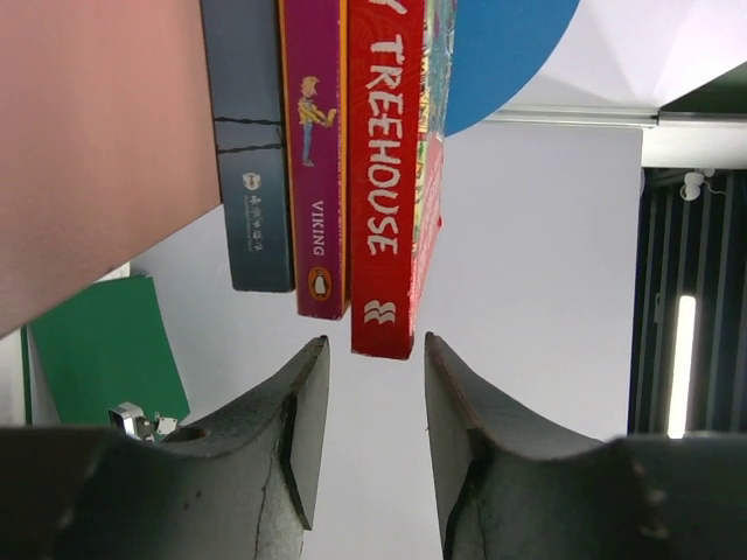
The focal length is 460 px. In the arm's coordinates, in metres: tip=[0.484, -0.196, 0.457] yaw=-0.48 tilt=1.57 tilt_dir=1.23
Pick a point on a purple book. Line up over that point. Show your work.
Purple book: pixel (312, 28)
Spot straight below the gripper: (258, 341)
Gap right in the image ≈ -0.091 m, ignoring height (the point only appears right of the landing spot because of the viewpoint)
Gap up in the image ≈ 0.004 m
Image right, in the arm's axes = (cos(yaw), sin(yaw)) = (cos(-0.48), sin(-0.48)) = (0.887, -0.462)
Image up, in the arm's axes = (-sin(yaw), cos(yaw)) = (0.462, 0.887)
Move = gap right × image right + gap up × image up = -0.091 × (0.887, -0.462) + 0.004 × (0.462, 0.887) = (-0.079, 0.046) m
Target = tip + move = (0.484, -0.196) + (-0.079, 0.046) = (0.405, -0.150) m
Length of the move = √((-0.079)² + 0.046²) = 0.091 m
Lined up already (within 0.02 m)? 0.091 ≥ 0.02, so no
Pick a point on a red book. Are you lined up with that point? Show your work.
Red book: pixel (400, 46)
Spot straight below the gripper: (258, 341)
Gap right in the image ≈ -0.087 m, ignoring height (the point only appears right of the landing spot because of the viewpoint)
Gap up in the image ≈ 0.003 m
Image right, in the arm's axes = (cos(yaw), sin(yaw)) = (cos(-0.48), sin(-0.48)) = (0.887, -0.462)
Image up, in the arm's axes = (-sin(yaw), cos(yaw)) = (0.462, 0.887)
Move = gap right × image right + gap up × image up = -0.087 × (0.887, -0.462) + 0.003 × (0.462, 0.887) = (-0.076, 0.043) m
Target = tip + move = (0.484, -0.196) + (-0.076, 0.043) = (0.408, -0.153) m
Length of the move = √((-0.076)² + 0.043²) = 0.087 m
Lined up (within 0.02 m)? 0.087 ≥ 0.02, so no
